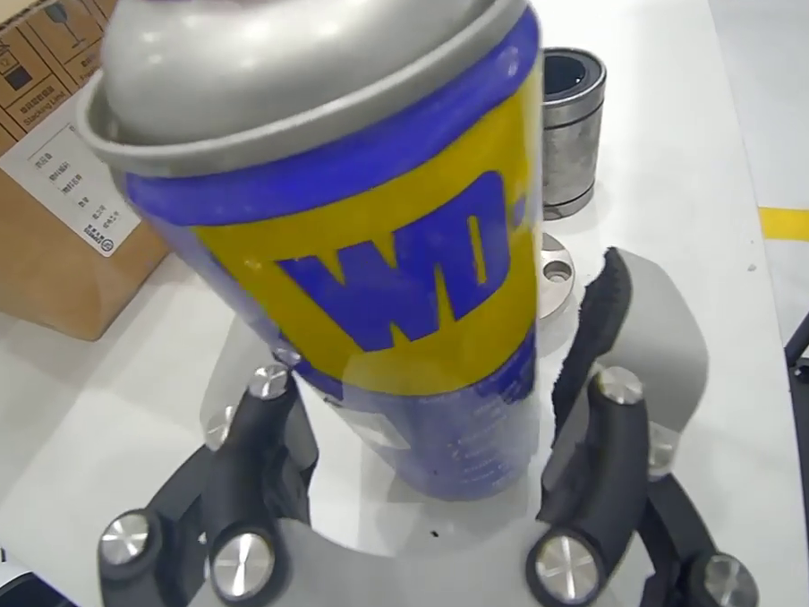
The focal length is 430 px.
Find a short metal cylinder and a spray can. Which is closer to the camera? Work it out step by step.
Short metal cylinder: pixel (572, 74), depth ≈ 19.9 cm
Spray can: pixel (314, 98), depth ≈ 4.6 cm
Compare the depths: 4.6 < 19.9
Answer: spray can
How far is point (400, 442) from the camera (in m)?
0.11
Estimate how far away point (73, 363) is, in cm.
24.5
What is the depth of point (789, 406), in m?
0.15
